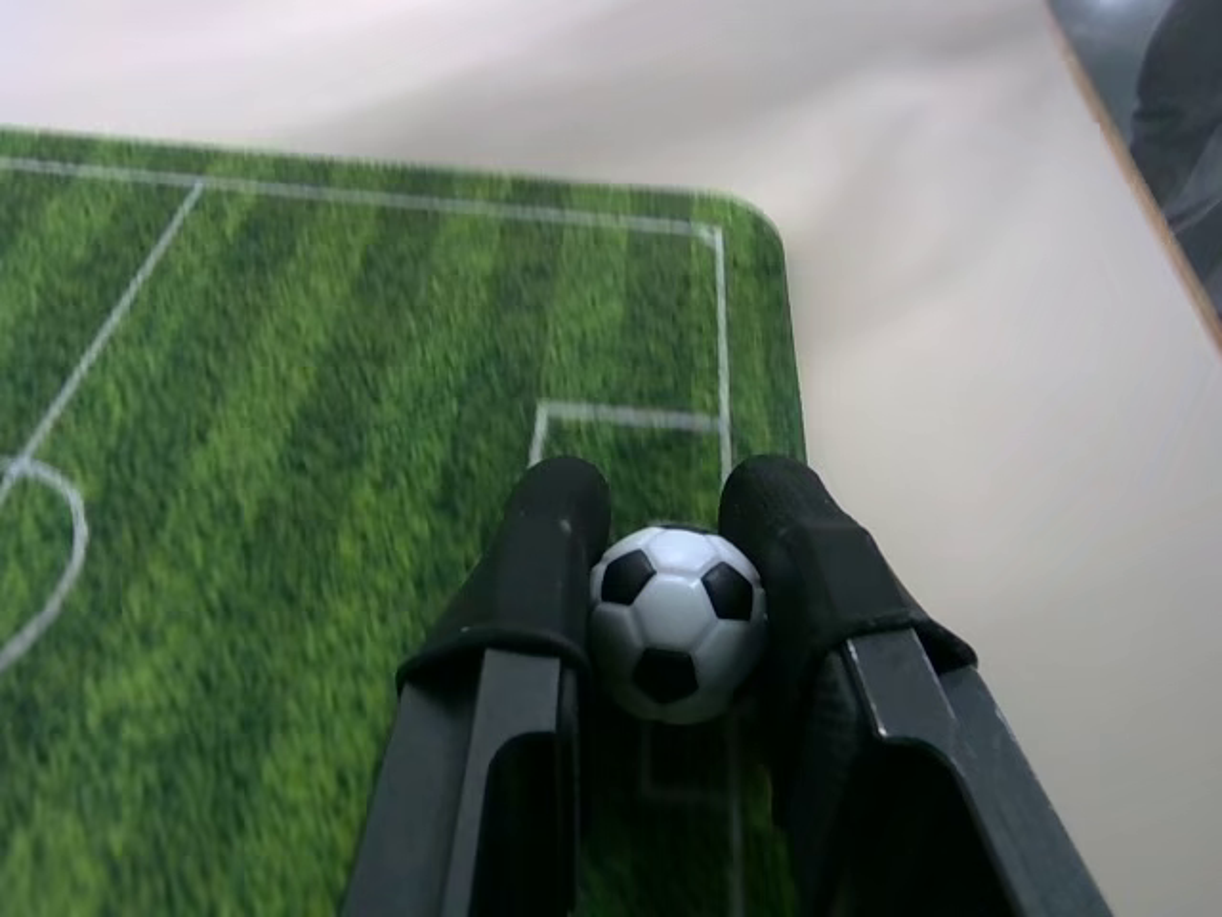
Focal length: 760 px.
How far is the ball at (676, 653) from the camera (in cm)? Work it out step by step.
True size ~ 2.1 cm
Endpoints: (673, 725), (682, 528)
Size in the image = sqrt((682 - 673)**2 + (725 - 528)**2) = 197 px
Distance = focal length * true size / size in the image = 760 * 2.1 / 197 = 8.1 cm
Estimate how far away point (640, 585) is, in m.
0.080
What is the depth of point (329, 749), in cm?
8.6
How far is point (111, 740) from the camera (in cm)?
8.6
